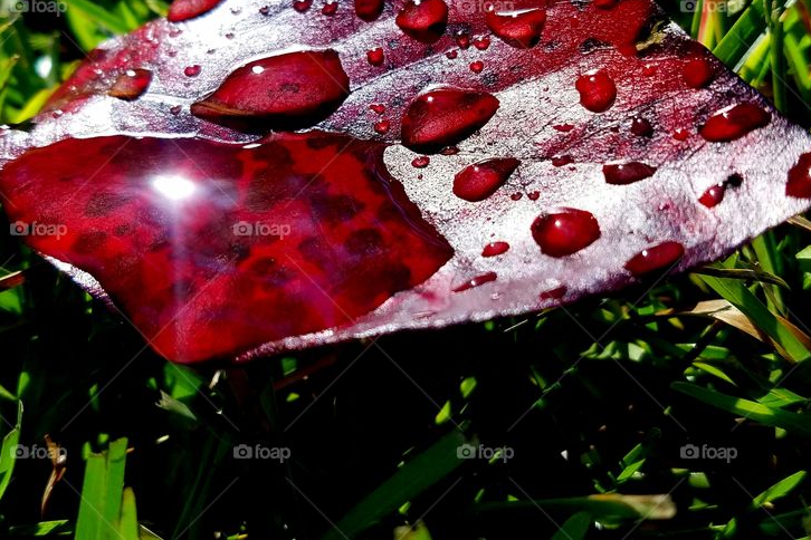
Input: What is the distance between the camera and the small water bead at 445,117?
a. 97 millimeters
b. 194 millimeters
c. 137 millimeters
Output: a. 97 millimeters
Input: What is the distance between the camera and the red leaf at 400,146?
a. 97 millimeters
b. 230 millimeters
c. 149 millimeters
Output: a. 97 millimeters
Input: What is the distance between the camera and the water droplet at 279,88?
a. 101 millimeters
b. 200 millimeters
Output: a. 101 millimeters
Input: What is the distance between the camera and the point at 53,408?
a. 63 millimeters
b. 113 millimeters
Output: b. 113 millimeters
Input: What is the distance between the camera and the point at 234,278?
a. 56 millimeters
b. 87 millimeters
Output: b. 87 millimeters
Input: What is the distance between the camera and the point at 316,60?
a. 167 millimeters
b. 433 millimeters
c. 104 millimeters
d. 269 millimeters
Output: c. 104 millimeters
